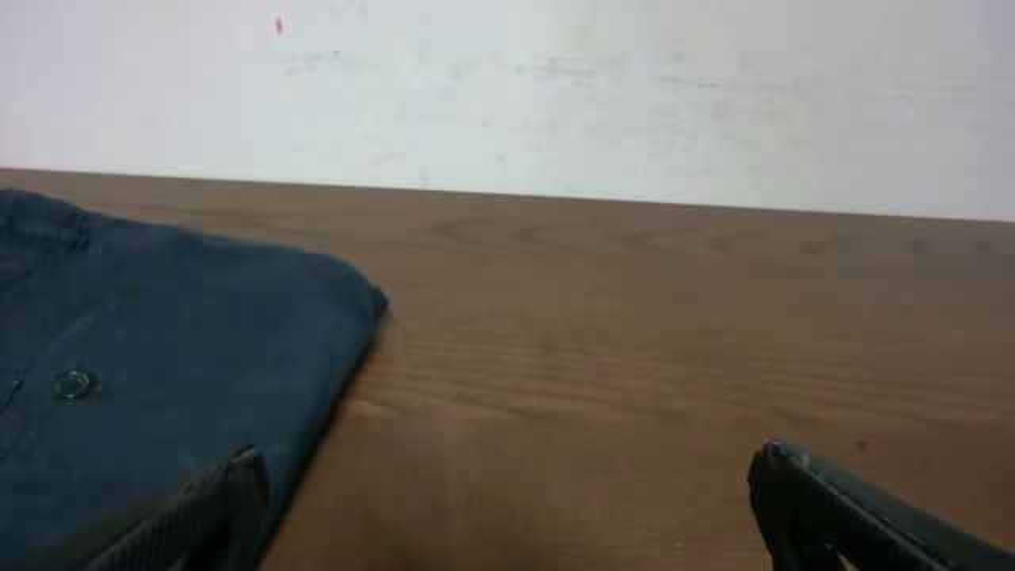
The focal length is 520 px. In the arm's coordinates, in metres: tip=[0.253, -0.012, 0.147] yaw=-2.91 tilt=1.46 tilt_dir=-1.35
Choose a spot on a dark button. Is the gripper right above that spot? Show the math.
Dark button: pixel (73, 381)
Going straight down, the gripper lands: below the picture
Gap right in the picture ≈ -0.206 m
Gap up in the picture ≈ 0.125 m
Picture right, in the arm's axes = (cos(yaw), sin(yaw)) = (cos(-2.91), sin(-2.91)) = (-0.973, -0.230)
Picture up, in the arm's axes = (-sin(yaw), cos(yaw)) = (0.230, -0.973)
Move = gap right × picture right + gap up × picture up = -0.206 × (-0.973, -0.230) + 0.125 × (0.230, -0.973) = (0.229, -0.074) m
Target = tip + move = (0.253, -0.012) + (0.229, -0.074) = (0.482, -0.086) m
Distance to move = √(0.229² + (-0.074)²) = 0.241 m
Lined up (within 0.02 m)? 0.241 ≥ 0.02, so no
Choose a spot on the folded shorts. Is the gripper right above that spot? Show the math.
Folded shorts: pixel (145, 381)
Going straight down, the gripper lands: below the picture
Gap right in the picture ≈ -0.175 m
Gap up in the picture ≈ 0.130 m
Picture right, in the arm's axes = (cos(yaw), sin(yaw)) = (cos(-2.91), sin(-2.91)) = (-0.973, -0.230)
Picture up, in the arm's axes = (-sin(yaw), cos(yaw)) = (0.230, -0.973)
Move = gap right × picture right + gap up × picture up = -0.175 × (-0.973, -0.230) + 0.130 × (0.230, -0.973) = (0.200, -0.086) m
Target = tip + move = (0.253, -0.012) + (0.200, -0.086) = (0.453, -0.098) m
Distance to move = √(0.200² + (-0.086)²) = 0.218 m
Lined up (within 0.02 m)? 0.218 ≥ 0.02, so no
